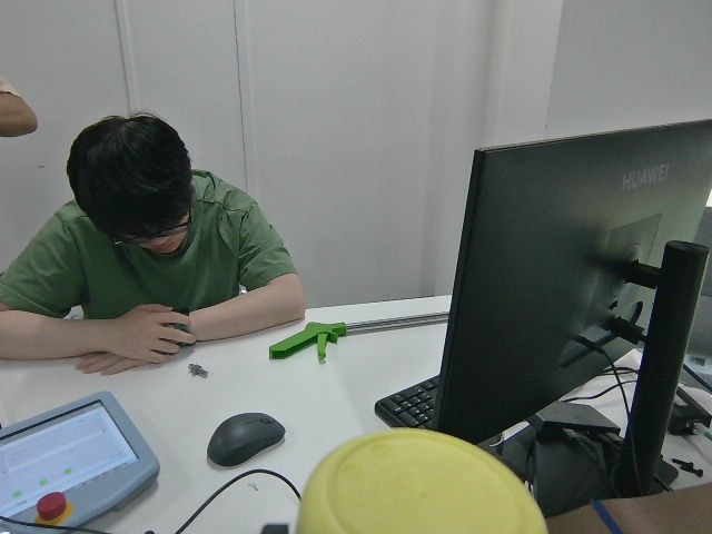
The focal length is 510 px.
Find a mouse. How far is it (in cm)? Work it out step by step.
Position in the image: (243, 434)
Edges: (208, 455), (273, 418)
Apparent size = √((273 - 208)² + (455 - 418)²) = 75 px
True size ≈ 9.9 cm
Distance = focal length · true size / apparent size = 510 · 9.9 / 75 = 67.3 cm
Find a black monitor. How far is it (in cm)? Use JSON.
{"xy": [564, 211], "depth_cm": 47.7}
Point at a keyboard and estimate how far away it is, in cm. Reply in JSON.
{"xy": [408, 408], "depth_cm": 78.2}
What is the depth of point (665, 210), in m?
0.614
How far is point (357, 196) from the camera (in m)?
2.361
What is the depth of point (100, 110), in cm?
196.8
